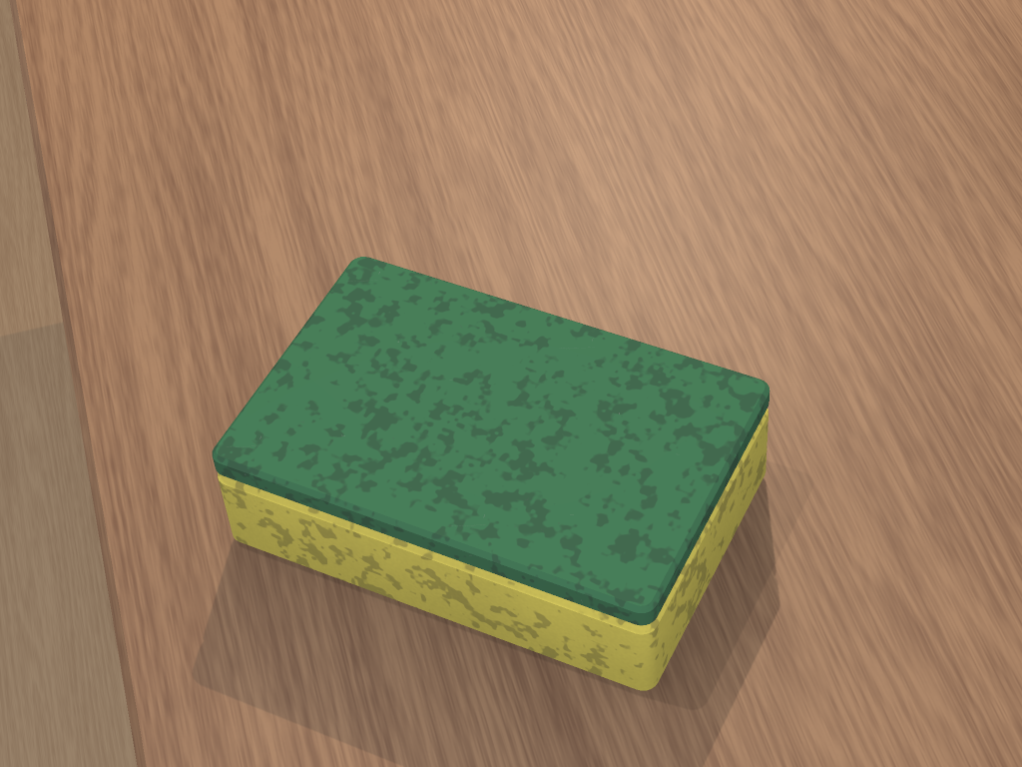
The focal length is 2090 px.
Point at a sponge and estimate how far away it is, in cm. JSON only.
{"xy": [498, 467], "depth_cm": 42.2}
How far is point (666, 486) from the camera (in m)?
0.417
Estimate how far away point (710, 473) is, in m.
0.418
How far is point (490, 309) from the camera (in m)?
0.452
